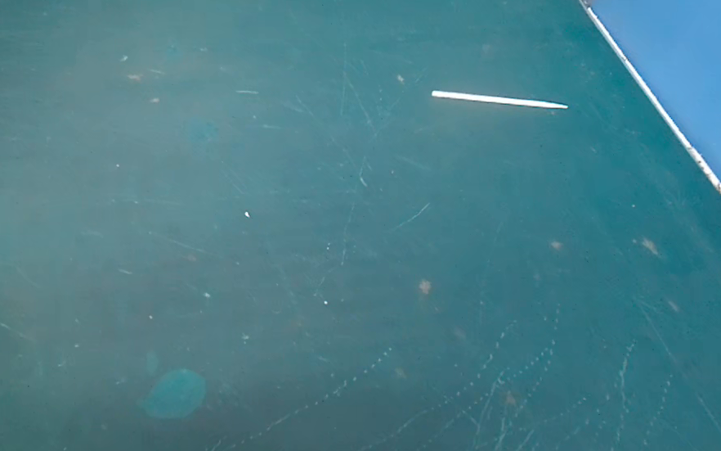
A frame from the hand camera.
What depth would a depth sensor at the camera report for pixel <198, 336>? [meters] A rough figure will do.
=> 0.18 m.
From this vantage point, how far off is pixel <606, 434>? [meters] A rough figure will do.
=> 0.20 m.
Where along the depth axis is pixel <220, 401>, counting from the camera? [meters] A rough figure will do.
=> 0.17 m.
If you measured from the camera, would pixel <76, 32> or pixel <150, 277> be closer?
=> Pixel <150, 277>.
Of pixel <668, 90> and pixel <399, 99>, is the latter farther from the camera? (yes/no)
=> No.
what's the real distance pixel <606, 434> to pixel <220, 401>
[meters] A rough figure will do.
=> 0.13 m.
